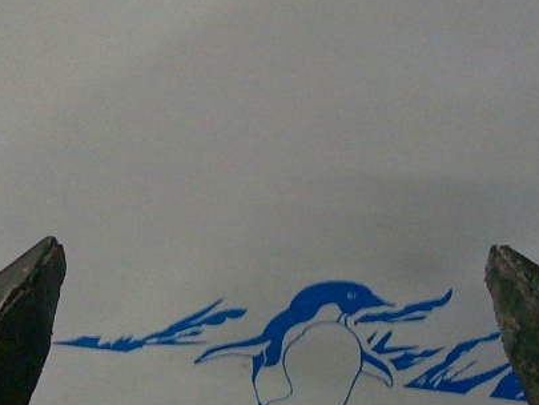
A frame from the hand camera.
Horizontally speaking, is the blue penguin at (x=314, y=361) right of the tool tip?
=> yes
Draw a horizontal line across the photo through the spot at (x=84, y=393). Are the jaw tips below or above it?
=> above
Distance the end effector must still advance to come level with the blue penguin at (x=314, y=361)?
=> 3.9 inches
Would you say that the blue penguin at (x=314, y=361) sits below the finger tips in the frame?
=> yes
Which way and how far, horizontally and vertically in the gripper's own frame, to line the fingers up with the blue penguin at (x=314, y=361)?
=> right by 1.4 inches, down by 6.1 inches
